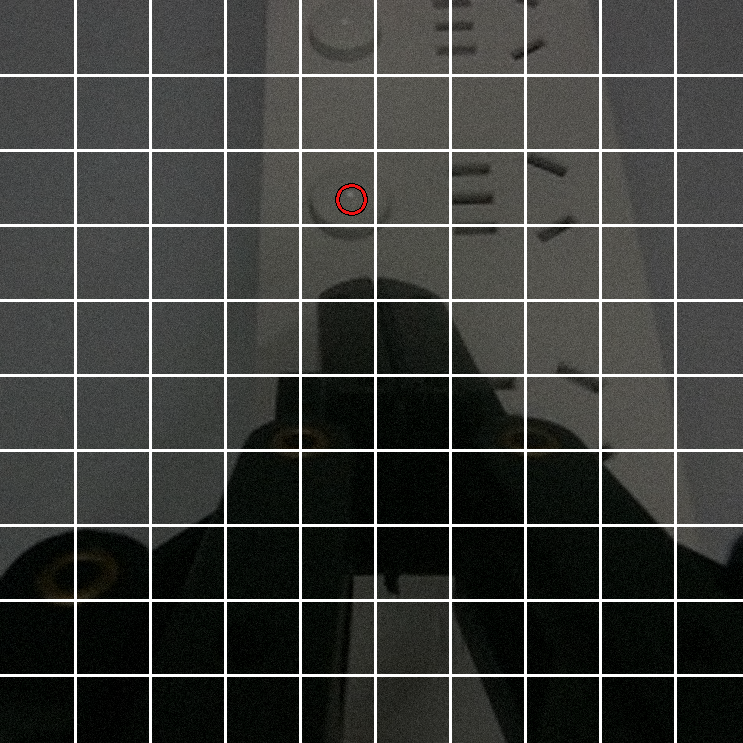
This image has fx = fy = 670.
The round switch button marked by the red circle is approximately 0.6 inches in width.
